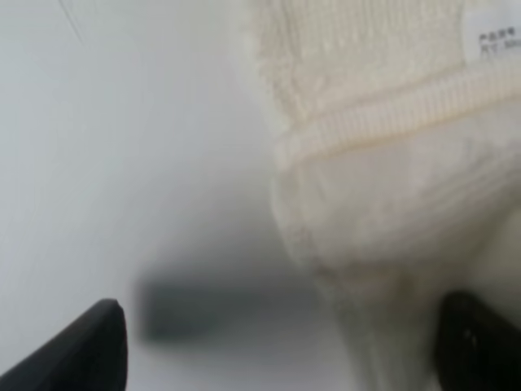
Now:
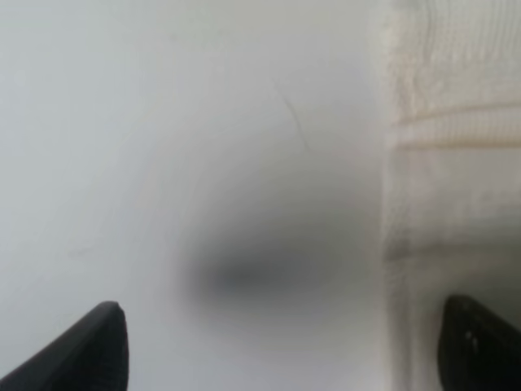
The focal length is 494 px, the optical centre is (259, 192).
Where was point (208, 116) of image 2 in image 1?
out of view
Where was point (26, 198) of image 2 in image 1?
out of view
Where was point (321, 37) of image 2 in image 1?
out of view
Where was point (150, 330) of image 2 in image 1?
out of view
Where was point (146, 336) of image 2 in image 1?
out of view
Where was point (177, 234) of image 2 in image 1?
out of view
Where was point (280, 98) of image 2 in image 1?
out of view
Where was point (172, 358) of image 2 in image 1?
out of view
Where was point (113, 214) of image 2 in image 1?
out of view
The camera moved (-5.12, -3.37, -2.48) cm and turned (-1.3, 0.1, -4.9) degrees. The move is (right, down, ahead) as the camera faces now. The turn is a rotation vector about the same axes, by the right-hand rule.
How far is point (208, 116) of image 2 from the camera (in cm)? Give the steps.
In image 1: out of view, so can't triangulate
Estimated depth ≈ 12.1 cm
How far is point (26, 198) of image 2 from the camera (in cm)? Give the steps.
In image 1: out of view, so can't triangulate
Estimated depth ≈ 13.3 cm
